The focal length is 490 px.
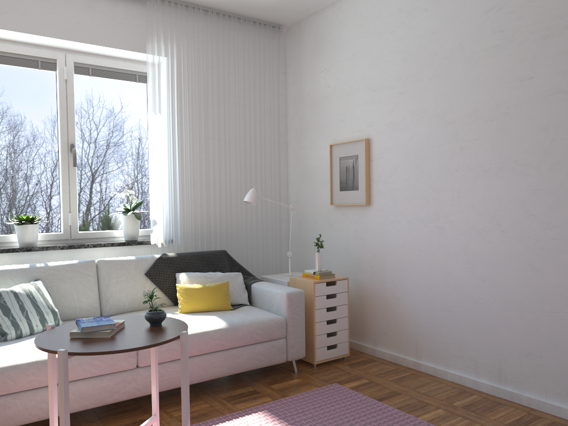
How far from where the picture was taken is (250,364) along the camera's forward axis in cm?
325

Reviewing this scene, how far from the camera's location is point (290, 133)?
15.6 feet

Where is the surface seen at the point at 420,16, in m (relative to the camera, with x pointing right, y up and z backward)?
(0.95, 1.44, -3.45)

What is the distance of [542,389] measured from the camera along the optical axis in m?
2.83

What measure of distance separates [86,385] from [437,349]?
226 cm

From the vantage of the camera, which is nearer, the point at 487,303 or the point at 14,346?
the point at 14,346

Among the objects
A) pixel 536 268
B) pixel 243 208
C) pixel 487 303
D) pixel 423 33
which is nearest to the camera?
pixel 536 268

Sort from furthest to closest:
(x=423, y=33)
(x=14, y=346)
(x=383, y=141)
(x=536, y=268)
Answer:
1. (x=383, y=141)
2. (x=423, y=33)
3. (x=536, y=268)
4. (x=14, y=346)

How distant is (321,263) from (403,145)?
1.07m

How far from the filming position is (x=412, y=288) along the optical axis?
358 cm

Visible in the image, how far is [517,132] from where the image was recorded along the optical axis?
2.90 m

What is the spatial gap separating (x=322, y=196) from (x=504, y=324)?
6.26 feet

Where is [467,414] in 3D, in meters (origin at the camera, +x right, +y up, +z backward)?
(1.04, -1.09, -2.79)

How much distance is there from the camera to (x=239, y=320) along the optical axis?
326 centimetres

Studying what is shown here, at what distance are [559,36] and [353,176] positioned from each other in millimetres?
1728

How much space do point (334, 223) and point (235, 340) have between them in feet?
4.99

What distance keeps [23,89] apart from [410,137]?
9.54 feet

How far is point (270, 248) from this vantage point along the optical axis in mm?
4605

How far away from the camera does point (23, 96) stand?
12.1 ft

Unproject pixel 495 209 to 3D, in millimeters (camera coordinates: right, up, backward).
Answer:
(1304, 72, -3030)

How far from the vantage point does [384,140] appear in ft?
12.3

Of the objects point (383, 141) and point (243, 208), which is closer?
point (383, 141)

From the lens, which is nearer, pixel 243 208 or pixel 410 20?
pixel 410 20
